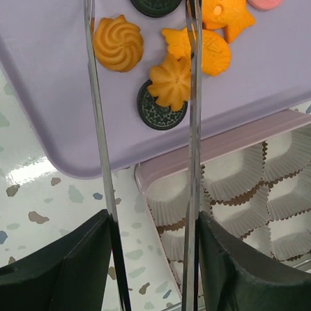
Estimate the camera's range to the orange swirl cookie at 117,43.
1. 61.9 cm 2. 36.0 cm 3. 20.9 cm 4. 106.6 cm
3
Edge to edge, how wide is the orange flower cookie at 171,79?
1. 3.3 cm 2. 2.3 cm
1
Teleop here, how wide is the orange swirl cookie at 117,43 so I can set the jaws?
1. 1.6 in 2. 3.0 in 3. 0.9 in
1
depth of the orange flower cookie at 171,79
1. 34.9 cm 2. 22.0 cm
2
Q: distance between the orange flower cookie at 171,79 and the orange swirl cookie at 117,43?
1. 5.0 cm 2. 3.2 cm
1
